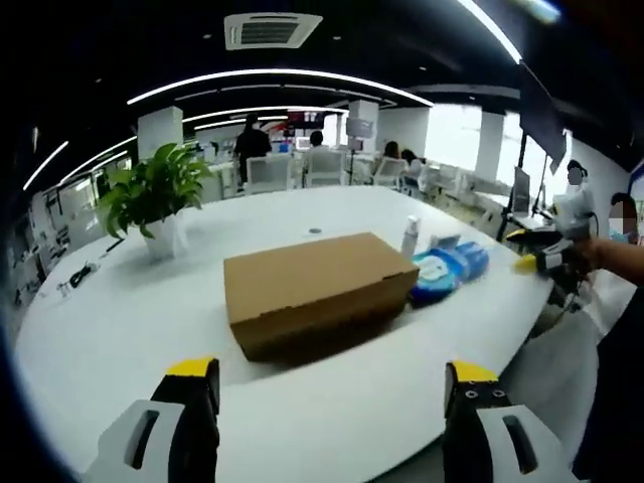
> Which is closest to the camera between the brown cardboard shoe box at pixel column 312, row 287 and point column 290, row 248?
the brown cardboard shoe box at pixel column 312, row 287
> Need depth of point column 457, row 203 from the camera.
roughly 13 ft
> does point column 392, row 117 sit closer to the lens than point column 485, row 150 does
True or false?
false
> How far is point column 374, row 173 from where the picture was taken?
roughly 9 ft
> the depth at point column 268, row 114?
roughly 16 ft
